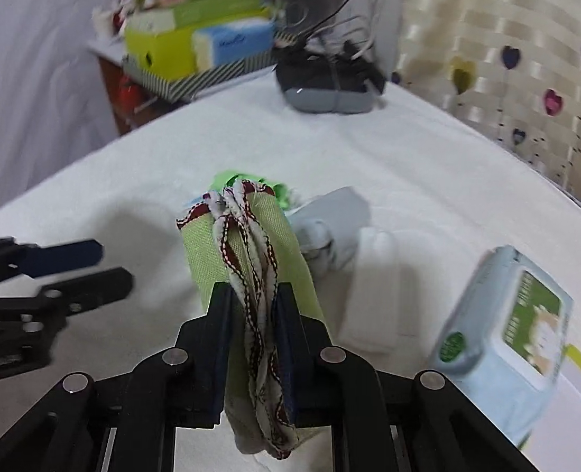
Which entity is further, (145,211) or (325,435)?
(145,211)

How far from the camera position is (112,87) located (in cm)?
92.8

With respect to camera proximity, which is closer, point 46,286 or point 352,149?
point 46,286

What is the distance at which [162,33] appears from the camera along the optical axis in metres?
0.436

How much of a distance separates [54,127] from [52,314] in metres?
1.135

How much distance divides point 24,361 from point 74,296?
0.152ft

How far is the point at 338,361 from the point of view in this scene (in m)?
0.079

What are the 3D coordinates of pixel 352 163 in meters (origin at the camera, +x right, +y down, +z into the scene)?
(0.072, -0.082, 0.363)

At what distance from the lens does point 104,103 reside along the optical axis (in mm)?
980

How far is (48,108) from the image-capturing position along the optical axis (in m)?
0.823

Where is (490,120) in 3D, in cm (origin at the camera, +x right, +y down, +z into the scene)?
(40.2, -21.2, 52.2)

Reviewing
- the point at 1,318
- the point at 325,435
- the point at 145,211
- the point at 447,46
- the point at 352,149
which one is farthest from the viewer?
the point at 447,46

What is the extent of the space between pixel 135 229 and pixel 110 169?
11.1 cm

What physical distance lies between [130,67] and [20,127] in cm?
65.9

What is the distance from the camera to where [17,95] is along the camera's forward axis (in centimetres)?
70.6

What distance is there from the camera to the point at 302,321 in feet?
0.321

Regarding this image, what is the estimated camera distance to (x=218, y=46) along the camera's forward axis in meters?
0.457
